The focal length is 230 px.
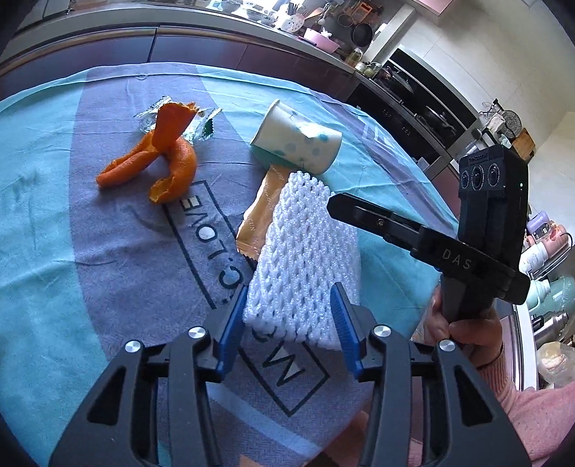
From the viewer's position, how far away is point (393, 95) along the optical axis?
1230 millimetres

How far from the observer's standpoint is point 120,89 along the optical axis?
0.533 ft

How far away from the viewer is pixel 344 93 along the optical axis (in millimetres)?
1322

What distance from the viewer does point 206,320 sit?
0.084m

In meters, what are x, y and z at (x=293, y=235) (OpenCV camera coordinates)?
(0.004, 0.001, 0.133)

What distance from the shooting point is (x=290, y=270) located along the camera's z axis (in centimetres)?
11.9

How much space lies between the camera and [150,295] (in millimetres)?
99

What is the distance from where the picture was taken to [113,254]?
9.7cm

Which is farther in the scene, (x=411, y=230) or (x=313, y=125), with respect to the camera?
(x=313, y=125)

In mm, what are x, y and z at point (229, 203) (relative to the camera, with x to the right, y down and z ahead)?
(-42, -21, 159)

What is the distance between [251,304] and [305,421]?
0.080 meters

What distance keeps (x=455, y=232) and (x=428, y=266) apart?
0.851 feet

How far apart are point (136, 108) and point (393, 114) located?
1540mm

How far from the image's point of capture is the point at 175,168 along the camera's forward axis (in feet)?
0.409

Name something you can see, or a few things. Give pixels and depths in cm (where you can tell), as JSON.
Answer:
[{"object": "teal-and-grey printed tablecloth", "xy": [50, 222]}, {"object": "tan foil sachet", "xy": [257, 215], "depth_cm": 14.6}, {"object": "crumpled clear-and-green wrapper", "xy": [202, 125]}]

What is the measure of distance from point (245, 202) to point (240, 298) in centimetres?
8.6

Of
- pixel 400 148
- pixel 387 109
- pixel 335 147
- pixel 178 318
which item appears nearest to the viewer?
pixel 178 318

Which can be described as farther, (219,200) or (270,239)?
(219,200)
